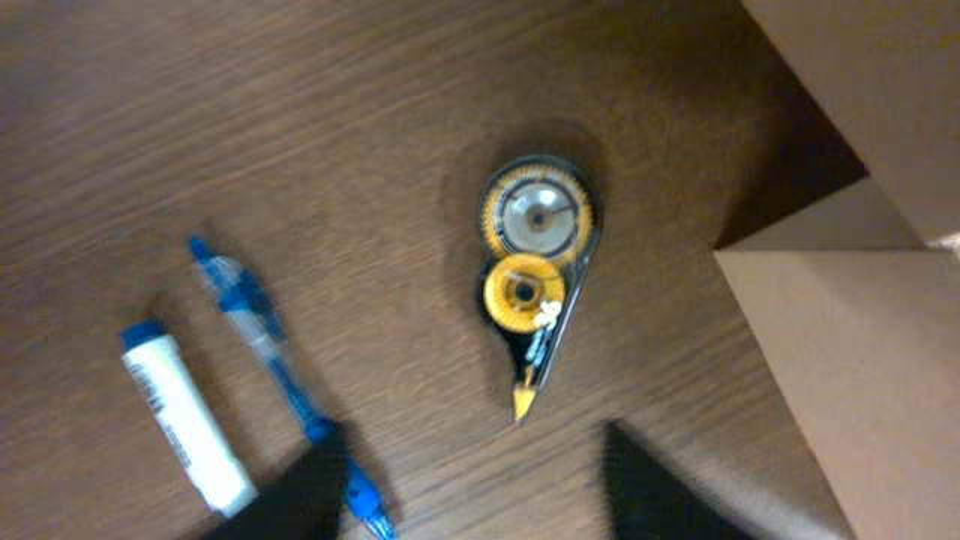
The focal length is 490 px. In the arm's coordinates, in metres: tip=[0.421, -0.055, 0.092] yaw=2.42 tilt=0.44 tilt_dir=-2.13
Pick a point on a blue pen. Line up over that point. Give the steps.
Blue pen: at (231, 284)
Going straight down, the gripper lands at: (496, 351)
Gap right in the picture ≈ -0.103 m
Gap up in the picture ≈ 0.025 m
Picture right, in the arm's axes = (cos(yaw), sin(yaw)) = (cos(2.42), sin(2.42)) = (-0.751, 0.661)
Picture up, in the arm's axes = (-sin(yaw), cos(yaw)) = (-0.661, -0.751)
Move = gap right × picture right + gap up × picture up = -0.103 × (-0.751, 0.661) + 0.025 × (-0.661, -0.751) = (0.061, -0.087) m
Goal = tip + move = (0.421, -0.055) + (0.061, -0.087) = (0.482, -0.142) m
Length of the move = √(0.061² + (-0.087)²) = 0.106 m
Lined up to begin with (within 0.02 m)? 0.106 ≥ 0.02, so no
